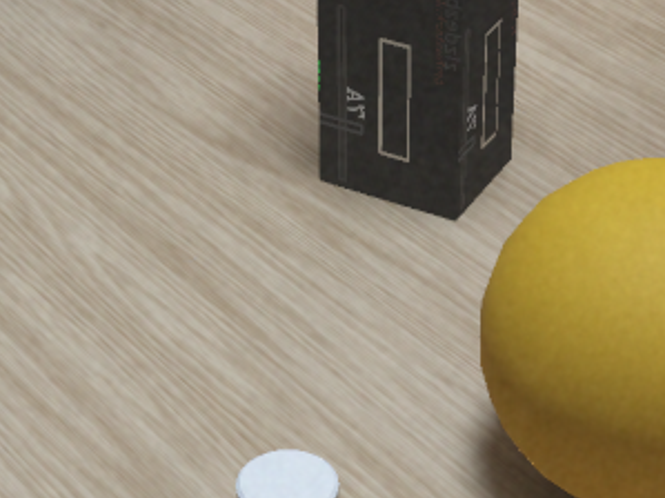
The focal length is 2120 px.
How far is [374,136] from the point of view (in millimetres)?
583

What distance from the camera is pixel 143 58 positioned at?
65.9 cm

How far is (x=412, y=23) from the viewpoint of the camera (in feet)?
1.823

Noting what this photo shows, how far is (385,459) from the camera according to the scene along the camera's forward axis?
505mm

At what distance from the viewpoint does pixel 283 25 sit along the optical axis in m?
0.676

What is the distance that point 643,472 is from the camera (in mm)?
451
